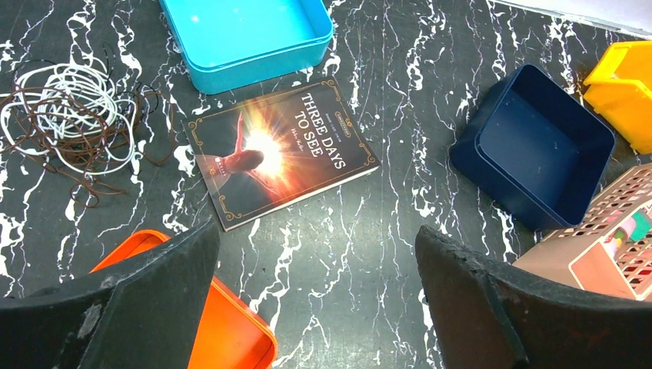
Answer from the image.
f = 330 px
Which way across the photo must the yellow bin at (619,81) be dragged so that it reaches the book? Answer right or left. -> left
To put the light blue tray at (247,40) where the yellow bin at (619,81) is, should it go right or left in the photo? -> right
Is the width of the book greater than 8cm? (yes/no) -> yes
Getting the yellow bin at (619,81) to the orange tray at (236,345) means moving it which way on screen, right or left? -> left
